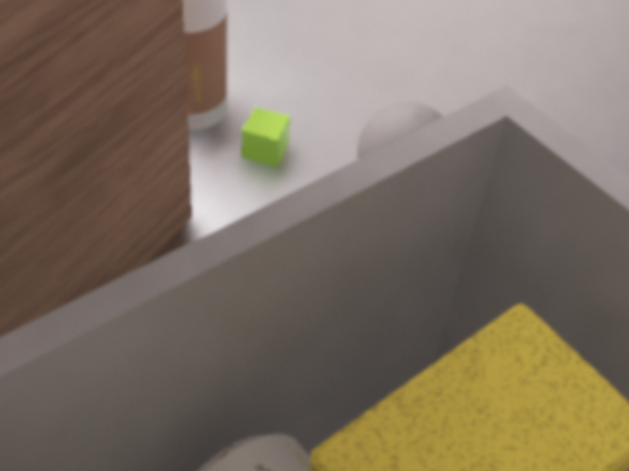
[INFO] the cube at (265,136) range from camera: 63.9 cm
[INFO] the spot at (225,247) depth from viewpoint: 31.5 cm
[INFO] the spot at (355,351)/the sponge at (476,464) closer to camera: the sponge at (476,464)
